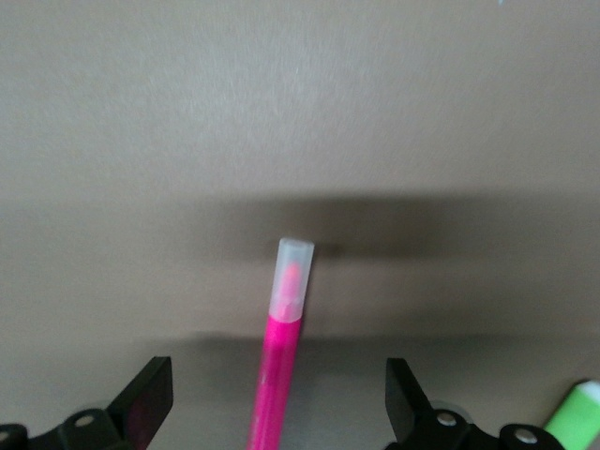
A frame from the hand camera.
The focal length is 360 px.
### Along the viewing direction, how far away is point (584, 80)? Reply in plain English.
I'd estimate 14.7 cm.

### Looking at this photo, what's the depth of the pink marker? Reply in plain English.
The camera is 16.8 cm from the pink marker.

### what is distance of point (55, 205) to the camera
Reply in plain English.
Approximately 16.8 cm.

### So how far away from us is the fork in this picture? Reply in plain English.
I don't see any fork in this image.

